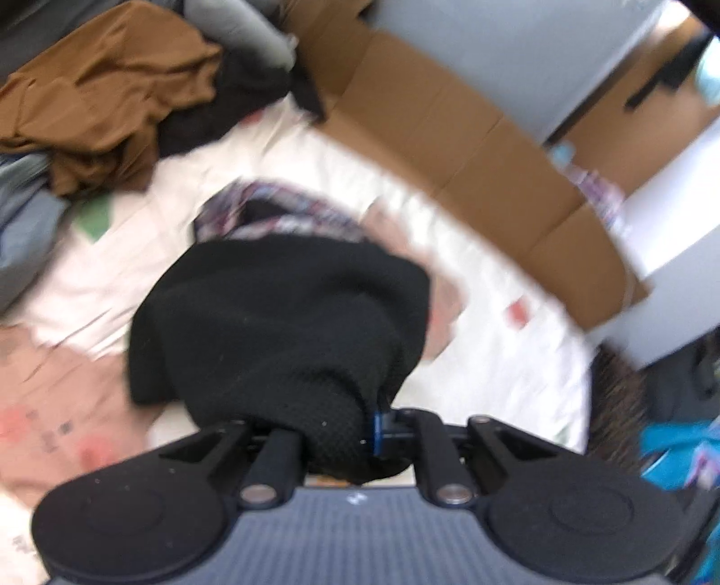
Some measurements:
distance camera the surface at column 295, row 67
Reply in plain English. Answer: Somewhere near 51.2 centimeters.
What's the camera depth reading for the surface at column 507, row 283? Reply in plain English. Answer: About 55.7 centimeters.
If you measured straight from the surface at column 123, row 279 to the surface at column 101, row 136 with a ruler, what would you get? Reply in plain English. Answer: approx 15.5 centimeters
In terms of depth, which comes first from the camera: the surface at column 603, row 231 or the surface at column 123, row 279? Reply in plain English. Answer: The surface at column 123, row 279 is closer.
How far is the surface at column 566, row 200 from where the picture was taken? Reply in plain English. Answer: The camera is 48.4 centimeters from the surface at column 566, row 200.
